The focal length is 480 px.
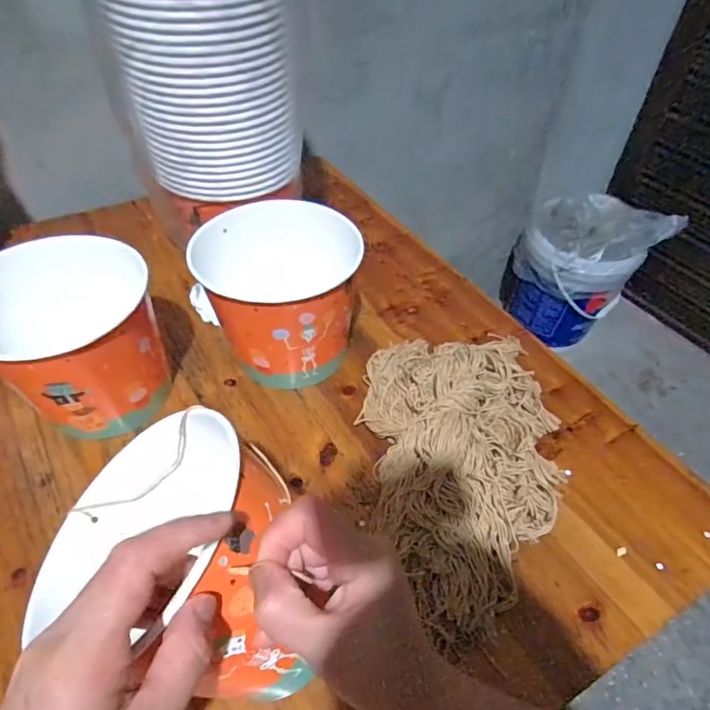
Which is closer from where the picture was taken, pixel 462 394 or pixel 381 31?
pixel 462 394

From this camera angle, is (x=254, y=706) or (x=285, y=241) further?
(x=285, y=241)

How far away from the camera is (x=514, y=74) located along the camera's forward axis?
114.4 centimetres

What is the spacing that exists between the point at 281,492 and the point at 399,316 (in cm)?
36.5

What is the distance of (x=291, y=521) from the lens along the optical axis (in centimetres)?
22.0

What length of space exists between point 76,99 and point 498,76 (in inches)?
32.85

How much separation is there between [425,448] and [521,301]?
1180mm

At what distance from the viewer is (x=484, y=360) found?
483 mm

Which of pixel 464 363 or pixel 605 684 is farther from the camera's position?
pixel 605 684

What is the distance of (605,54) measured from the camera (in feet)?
3.981

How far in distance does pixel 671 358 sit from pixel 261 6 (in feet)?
4.970

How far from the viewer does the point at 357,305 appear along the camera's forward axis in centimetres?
63.3

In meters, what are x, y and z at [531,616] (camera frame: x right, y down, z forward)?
(0.140, 0.207, 0.353)

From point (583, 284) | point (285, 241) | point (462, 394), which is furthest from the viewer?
point (583, 284)

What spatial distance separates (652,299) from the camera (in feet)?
5.218

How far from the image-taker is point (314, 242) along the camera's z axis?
49.6cm

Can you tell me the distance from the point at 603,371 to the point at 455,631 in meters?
1.441

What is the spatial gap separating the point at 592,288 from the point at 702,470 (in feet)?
1.996

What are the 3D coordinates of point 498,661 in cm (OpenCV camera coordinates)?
(10.5, 22.4, 32.3)

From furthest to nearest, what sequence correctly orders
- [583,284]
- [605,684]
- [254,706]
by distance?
[583,284], [605,684], [254,706]

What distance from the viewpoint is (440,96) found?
1085mm

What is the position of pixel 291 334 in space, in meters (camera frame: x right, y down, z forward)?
(-0.060, -0.017, 0.471)

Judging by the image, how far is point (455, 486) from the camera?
40.0cm
